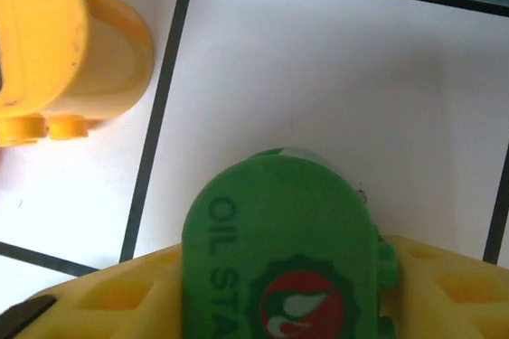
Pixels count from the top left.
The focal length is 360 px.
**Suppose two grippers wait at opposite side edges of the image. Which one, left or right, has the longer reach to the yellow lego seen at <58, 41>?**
right

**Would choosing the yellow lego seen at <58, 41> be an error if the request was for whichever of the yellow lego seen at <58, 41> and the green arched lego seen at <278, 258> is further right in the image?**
yes

